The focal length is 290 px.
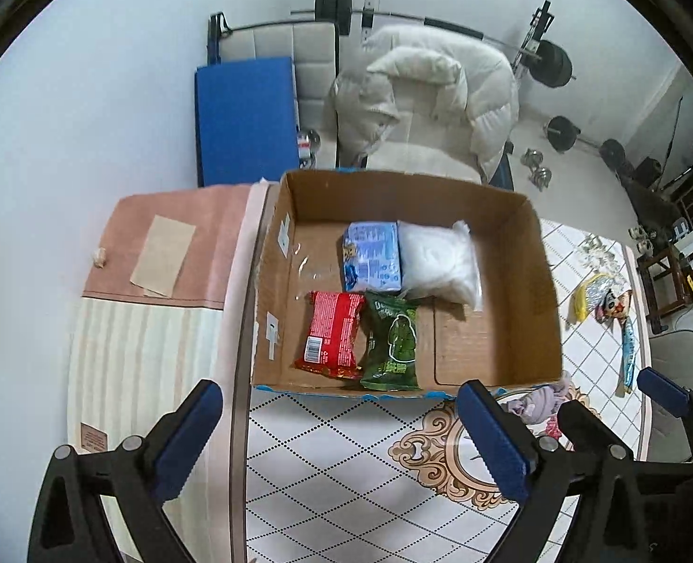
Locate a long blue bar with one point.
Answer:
[628, 350]

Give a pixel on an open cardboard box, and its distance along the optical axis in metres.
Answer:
(520,270), 0.362 metres

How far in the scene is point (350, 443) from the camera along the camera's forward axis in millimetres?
325

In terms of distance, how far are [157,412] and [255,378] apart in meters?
0.22

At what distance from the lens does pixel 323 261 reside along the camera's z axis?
40.7 cm

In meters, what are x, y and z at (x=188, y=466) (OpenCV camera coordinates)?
(-0.051, 0.059, 0.068)

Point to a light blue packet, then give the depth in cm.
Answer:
(372, 256), 37.7 cm

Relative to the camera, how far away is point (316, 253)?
41.0cm

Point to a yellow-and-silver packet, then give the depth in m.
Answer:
(586, 296), 0.376 m

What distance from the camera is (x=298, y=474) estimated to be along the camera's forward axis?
1.005 feet

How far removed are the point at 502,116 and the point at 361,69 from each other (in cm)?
46.4

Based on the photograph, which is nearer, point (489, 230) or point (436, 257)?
point (436, 257)

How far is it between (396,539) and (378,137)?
3.327 feet

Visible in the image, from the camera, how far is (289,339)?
36.5 centimetres

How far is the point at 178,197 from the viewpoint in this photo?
0.45 meters

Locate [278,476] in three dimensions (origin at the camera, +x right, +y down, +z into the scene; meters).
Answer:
(-0.088, 0.251, 0.304)

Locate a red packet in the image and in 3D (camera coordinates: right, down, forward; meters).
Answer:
[332, 333], at (-0.017, 0.061, 0.333)

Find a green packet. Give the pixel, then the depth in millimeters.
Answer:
[393, 343], 320 millimeters

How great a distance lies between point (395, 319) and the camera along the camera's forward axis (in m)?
0.34

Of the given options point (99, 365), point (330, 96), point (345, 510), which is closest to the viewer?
point (345, 510)

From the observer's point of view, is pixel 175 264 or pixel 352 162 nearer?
pixel 175 264

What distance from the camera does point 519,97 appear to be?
1672mm

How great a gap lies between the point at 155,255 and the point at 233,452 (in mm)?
333
